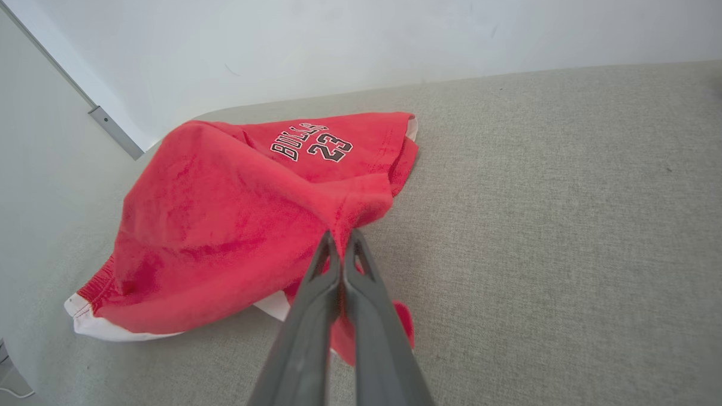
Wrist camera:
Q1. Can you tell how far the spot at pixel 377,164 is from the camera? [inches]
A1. 8.9 in.

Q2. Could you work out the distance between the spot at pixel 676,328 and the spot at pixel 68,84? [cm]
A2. 129.8 cm.

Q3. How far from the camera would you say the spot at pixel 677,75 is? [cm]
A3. 24.3 cm.

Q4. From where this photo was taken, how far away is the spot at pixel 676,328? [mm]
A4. 126 mm.

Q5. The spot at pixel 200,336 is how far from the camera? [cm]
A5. 20.3 cm.

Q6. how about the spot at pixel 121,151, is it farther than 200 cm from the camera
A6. No.

